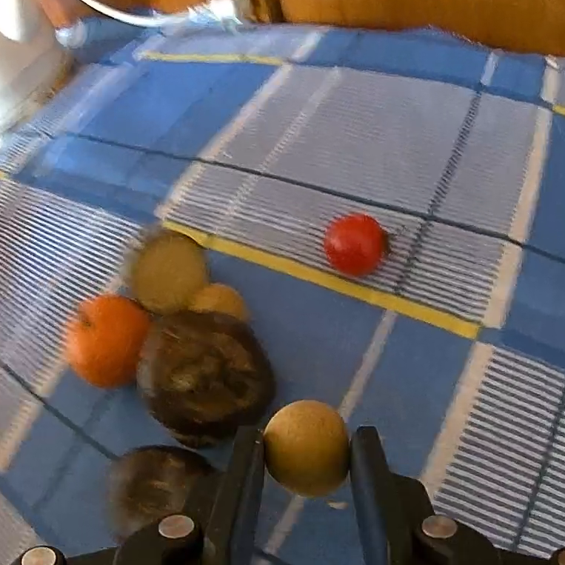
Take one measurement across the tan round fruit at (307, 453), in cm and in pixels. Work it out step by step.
Real size: about 2.6 cm
Edge pixels: (301, 401), (313, 497)
Apparent size = sqrt((313 - 301)^2 + (497 - 401)^2) = 97 px
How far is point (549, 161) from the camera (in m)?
0.201
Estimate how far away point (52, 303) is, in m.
0.217
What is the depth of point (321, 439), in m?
0.112
